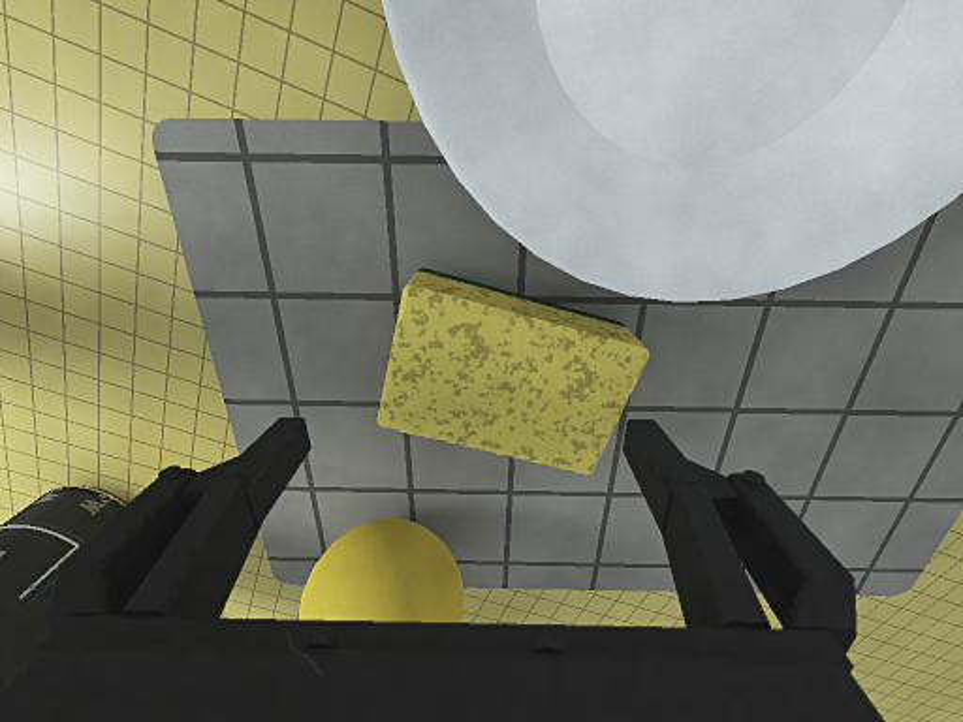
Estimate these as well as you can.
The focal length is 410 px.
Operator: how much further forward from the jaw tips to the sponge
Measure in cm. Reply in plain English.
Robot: 2.3 cm from the fingertips.
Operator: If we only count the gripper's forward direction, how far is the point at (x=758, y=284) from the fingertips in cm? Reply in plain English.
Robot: Something like 3.2 cm.
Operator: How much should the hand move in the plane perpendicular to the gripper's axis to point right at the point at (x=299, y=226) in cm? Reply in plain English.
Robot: Shift it 6.5 cm to the left and 5.6 cm up.
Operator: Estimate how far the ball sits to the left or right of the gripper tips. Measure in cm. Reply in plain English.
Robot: Close to 3.3 cm to the left.
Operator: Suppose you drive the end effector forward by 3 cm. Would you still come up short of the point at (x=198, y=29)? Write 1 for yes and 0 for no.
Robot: 1
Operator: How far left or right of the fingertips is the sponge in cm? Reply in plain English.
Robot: Just about 1.4 cm to the right.
